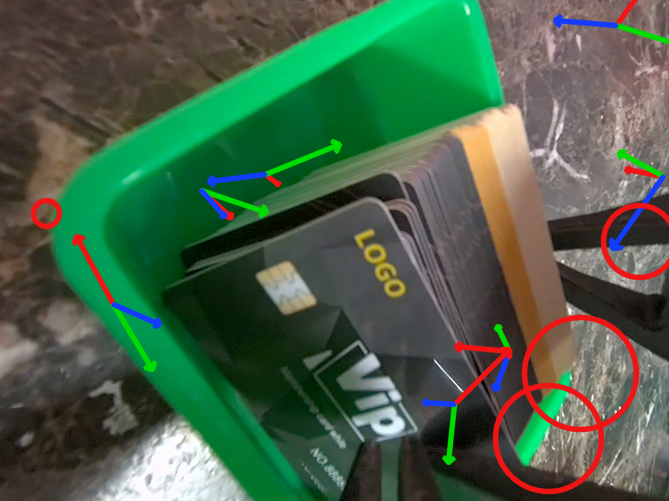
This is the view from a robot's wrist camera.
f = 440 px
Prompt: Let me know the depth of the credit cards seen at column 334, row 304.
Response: Roughly 0.09 metres.

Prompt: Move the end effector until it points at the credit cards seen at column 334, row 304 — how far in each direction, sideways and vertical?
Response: Translate 0.01 metres to the left and 0.03 metres up.

